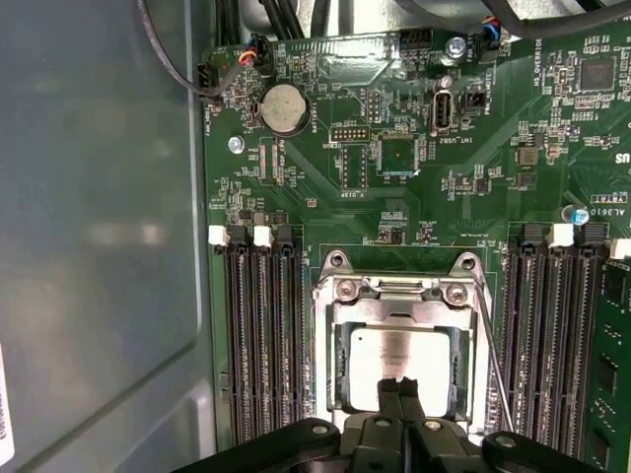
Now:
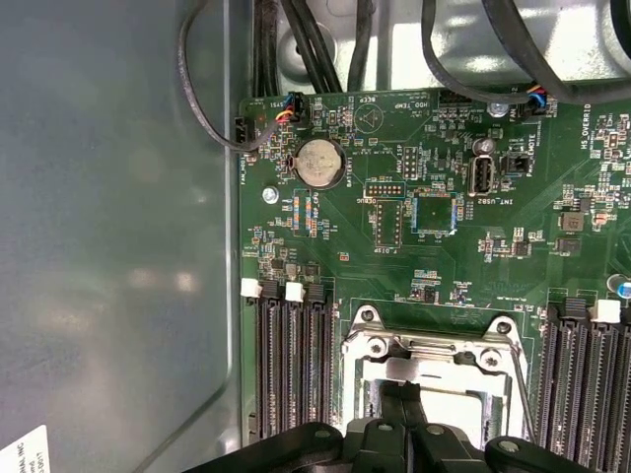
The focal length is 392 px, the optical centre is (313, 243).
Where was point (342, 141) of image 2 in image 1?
[306, 87]
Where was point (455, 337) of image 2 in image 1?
[422, 276]
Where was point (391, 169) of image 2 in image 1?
[356, 113]
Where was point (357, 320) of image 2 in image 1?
[326, 266]
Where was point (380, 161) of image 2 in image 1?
[344, 105]
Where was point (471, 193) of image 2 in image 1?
[433, 133]
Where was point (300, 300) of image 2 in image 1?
[268, 244]
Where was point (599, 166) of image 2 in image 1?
[551, 101]
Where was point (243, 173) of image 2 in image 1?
[207, 124]
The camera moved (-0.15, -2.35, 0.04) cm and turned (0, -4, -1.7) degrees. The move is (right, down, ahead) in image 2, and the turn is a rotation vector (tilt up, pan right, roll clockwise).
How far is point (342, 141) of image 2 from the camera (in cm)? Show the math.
Match in image 1: (306, 87)
Lens distortion: small
Corrected for the turn = (306, 87) rotated by (0, 4, 1.7) degrees = (338, 87)
Parallax in y = 87 - 141 = -54 px
Pixels from centre = 87 - 243 = -156 px
Depth = (focal length * move down - pixels from centre * move ahead) / parallax = (392 * (-2.35) - (-156) * 0.04) / (-54) = (-921.2 - (-6.24)) / (-54) = -914.96 / (-54) = 16.9 cm
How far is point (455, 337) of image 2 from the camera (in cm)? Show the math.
Match in image 1: (422, 276)
Lens distortion: small
Corrected for the turn = (422, 276) rotated by (0, 4, 1.7) degrees = (451, 280)
Parallax in y = 280 - 337 = -57 px
Pixels from centre = 280 - 243 = 37 px
Depth = (focal length * move down - pixels from centre * move ahead) / parallax = (392 * (-2.35) - 37 * 0.04) / (-57) = (-921.2 - 1.48) / (-57) = -922.68 / (-57) = 16.2 cm
